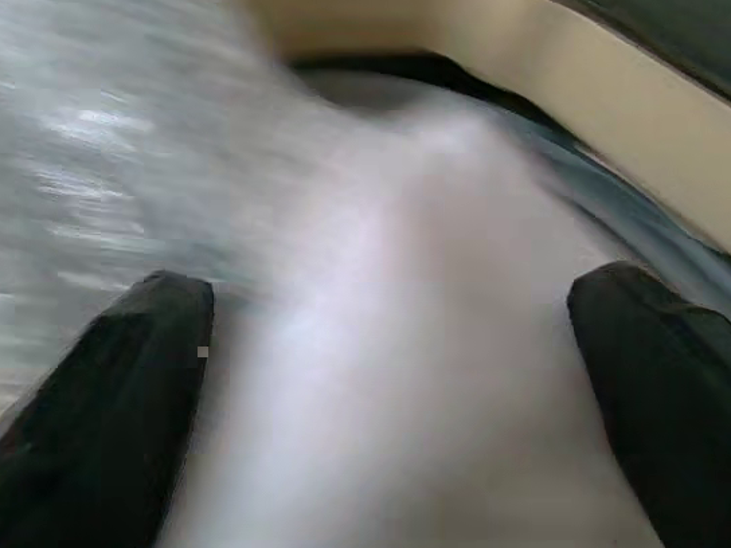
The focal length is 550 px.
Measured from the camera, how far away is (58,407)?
5.9 centimetres

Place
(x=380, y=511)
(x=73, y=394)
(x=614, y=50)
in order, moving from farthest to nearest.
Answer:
1. (x=614, y=50)
2. (x=380, y=511)
3. (x=73, y=394)

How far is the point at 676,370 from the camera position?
0.068 metres

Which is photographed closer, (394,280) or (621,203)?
(394,280)

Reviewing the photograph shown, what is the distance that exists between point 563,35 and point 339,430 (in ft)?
1.141

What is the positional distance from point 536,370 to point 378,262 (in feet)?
0.113

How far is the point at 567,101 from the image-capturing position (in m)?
0.371

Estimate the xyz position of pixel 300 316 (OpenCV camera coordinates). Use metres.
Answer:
(-0.012, 0.008, 0.100)

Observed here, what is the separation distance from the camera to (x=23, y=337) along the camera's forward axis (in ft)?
0.258

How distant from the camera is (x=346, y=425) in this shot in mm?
91

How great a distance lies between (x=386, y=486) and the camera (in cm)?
8.5

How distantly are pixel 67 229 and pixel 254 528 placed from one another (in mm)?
57

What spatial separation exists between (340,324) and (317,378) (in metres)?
0.011

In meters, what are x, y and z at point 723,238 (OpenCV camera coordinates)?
(0.216, -0.022, 0.328)

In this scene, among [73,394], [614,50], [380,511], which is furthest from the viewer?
[614,50]

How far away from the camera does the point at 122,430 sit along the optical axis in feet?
0.200

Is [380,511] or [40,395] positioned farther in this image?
[380,511]

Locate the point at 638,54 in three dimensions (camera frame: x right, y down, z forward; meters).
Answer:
(0.168, -0.135, 0.327)

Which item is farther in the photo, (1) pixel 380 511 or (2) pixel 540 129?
(2) pixel 540 129

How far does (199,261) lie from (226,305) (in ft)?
0.038

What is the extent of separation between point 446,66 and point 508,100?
5.5cm

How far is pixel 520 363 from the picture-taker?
95 millimetres

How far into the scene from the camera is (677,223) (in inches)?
13.67
